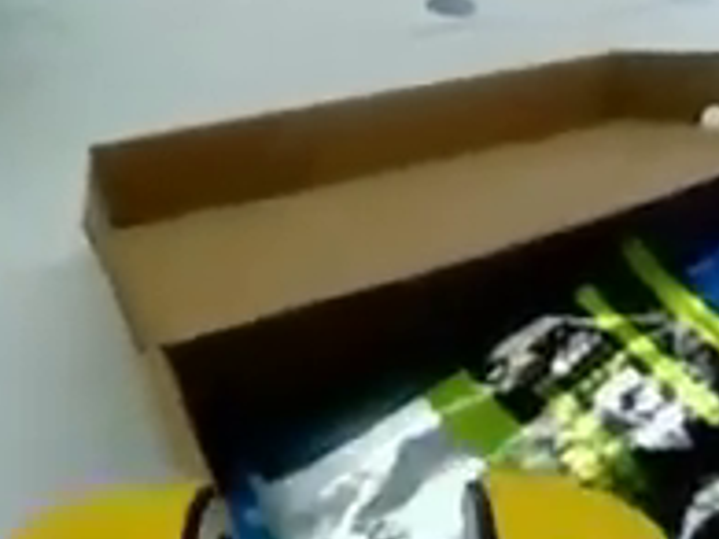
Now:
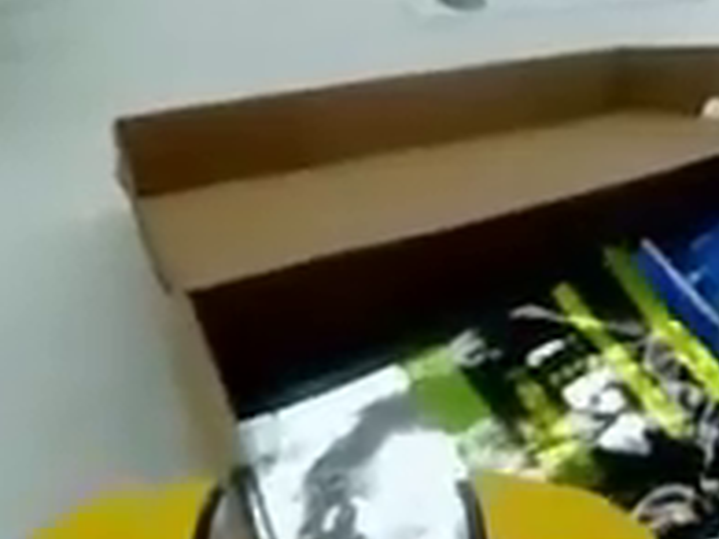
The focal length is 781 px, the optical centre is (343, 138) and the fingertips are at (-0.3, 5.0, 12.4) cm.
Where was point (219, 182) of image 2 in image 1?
[197, 211]
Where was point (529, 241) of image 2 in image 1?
[517, 272]
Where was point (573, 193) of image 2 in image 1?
[565, 225]
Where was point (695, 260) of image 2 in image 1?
[695, 286]
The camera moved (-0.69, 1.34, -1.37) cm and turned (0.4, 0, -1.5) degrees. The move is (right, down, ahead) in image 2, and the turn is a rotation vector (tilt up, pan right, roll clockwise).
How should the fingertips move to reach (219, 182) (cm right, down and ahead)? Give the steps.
In image 1: (197, 211)
Lens distortion: small
Corrected for the turn = (197, 211) rotated by (-0.4, 0, 1.5) degrees = (195, 213)
Parallax in y = 213 - 182 = 31 px
Pixels from centre = 213 - 138 = 75 px
Depth = (focal length * move down - pixels from centre * move ahead) / parallax = (781 * 1.34 - 75 * (-1.37)) / 31 = (1046.54 - (-102.75)) / 31 = 1149.29 / 31 = 37.1 cm
Right of the camera = (x - centre x) * depth / focal length = (219 - 343) * 37.1 / 781 = -5.9 cm
Down from the camera = (y - centre y) * depth / focal length = (182 - 138) * 37.1 / 781 = 2.1 cm
Offset = (right, down, depth) - fingertips = (-5.9, 2.1, 37.1) - (-0.3, 5.0, 12.4) = (-5.6, -2.9, 24.7) cm
Between the fingers? no
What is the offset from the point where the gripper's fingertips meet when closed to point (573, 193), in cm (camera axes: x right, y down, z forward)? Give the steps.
In image 1: (565, 225)
Lens distortion: small
Corrected for the turn = (565, 225) rotated by (-0.4, 0, 1.5) degrees = (563, 236)
Parallax in y = 236 - 193 = 43 px
Pixels from centre = 236 - 138 = 98 px
Depth = (focal length * move down - pixels from centre * move ahead) / parallax = (781 * 1.34 - 98 * (-1.37)) / 43 = (1046.54 - (-134.26)) / 43 = 1180.8 / 43 = 27.5 cm
Right of the camera ~ 8.3 cm
Down from the camera ~ 2.0 cm
Offset = (right, down, depth) - fingertips = (8.3, 2.0, 27.5) - (-0.3, 5.0, 12.4) = (8.6, -3.0, 15.1) cm
Between the fingers? no
